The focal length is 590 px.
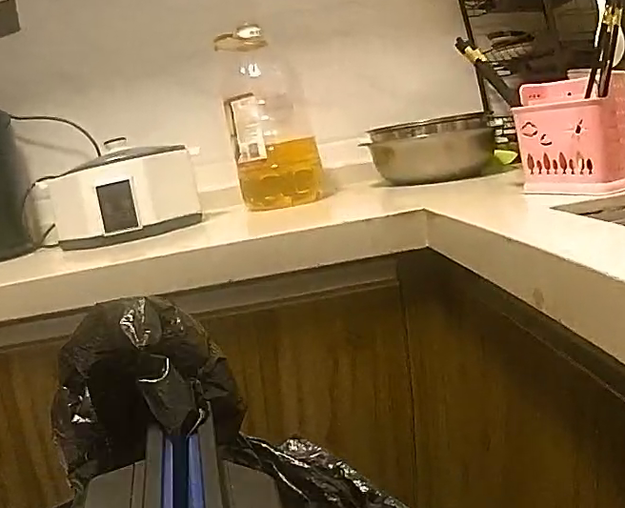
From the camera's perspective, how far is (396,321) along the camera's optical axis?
0.760 meters

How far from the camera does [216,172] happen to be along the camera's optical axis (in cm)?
124.6

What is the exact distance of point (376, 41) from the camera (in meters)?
1.254

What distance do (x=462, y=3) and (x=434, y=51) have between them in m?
0.138

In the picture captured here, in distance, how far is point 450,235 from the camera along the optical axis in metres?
0.622

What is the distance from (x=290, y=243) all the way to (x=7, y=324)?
39.5cm

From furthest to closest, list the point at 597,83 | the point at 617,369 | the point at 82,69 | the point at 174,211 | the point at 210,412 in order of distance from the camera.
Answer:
1. the point at 82,69
2. the point at 174,211
3. the point at 597,83
4. the point at 617,369
5. the point at 210,412

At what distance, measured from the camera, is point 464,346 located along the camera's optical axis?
0.713 meters

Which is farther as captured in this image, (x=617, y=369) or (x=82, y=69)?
(x=82, y=69)

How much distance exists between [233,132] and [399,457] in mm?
626

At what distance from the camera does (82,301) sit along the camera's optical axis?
2.305 ft

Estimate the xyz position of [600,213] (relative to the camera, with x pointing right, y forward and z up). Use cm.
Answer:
(32.2, 59.6, 4.7)

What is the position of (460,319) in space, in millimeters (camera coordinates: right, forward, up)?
(187, 718, -79)

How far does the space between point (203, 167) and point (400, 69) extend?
493 mm

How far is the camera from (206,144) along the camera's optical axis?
1239mm

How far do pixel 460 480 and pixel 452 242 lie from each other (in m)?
0.354

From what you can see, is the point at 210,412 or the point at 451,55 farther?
the point at 451,55

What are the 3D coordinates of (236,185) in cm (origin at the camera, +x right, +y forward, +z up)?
(-15.9, 124.4, 14.6)

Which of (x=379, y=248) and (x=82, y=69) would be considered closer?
(x=379, y=248)

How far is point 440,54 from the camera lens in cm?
127.2

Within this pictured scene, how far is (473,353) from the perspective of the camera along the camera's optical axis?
0.684 metres

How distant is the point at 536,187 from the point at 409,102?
24.51 inches

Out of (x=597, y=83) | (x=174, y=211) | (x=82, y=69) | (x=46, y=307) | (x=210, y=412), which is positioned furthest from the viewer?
(x=82, y=69)
